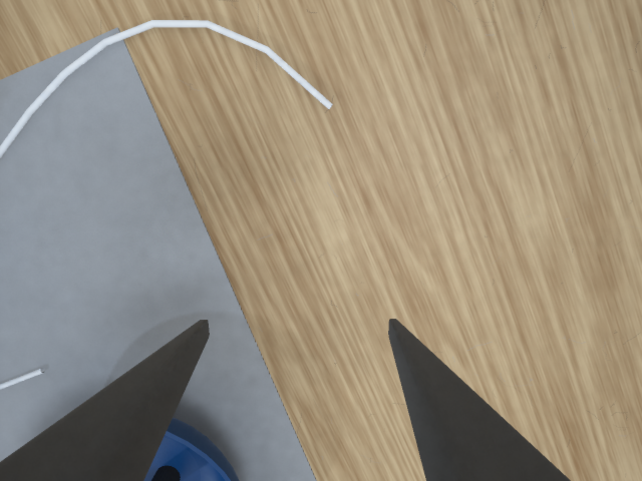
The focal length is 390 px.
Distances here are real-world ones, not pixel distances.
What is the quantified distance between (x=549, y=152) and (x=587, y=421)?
18.6cm

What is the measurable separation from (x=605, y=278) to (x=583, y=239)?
30mm

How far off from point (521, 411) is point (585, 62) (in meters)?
0.223

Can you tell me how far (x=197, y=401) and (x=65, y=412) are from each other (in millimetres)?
98

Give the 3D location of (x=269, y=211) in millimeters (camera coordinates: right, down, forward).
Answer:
(-33, -18, 242)

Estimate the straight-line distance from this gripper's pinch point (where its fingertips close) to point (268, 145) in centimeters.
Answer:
12.8

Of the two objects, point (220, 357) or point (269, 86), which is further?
point (220, 357)

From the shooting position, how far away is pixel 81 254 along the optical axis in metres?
0.252

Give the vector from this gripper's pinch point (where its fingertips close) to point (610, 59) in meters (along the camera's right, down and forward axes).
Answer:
(0.171, -0.134, 0.070)

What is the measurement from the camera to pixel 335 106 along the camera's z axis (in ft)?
0.746

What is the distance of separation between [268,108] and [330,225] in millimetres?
80

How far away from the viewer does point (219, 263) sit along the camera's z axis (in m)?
0.249

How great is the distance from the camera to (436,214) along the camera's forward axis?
0.238m

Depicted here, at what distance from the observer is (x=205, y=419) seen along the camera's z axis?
0.275 meters

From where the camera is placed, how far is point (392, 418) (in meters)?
0.270

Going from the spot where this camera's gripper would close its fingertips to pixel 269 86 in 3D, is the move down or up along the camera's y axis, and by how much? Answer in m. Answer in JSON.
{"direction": "up", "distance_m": 0.123}

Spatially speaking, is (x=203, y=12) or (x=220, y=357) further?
(x=220, y=357)

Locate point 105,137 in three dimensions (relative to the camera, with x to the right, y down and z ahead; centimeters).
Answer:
(-13.1, -6.3, 23.5)

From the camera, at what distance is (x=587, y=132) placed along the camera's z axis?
0.737ft

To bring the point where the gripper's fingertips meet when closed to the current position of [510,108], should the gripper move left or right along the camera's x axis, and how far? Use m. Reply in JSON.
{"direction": "right", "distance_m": 0.118}

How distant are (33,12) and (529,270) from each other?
335 mm

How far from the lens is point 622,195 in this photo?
23.1cm

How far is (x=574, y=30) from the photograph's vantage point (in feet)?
0.700

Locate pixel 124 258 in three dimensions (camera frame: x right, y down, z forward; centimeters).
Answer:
(-12.8, 1.1, 25.1)
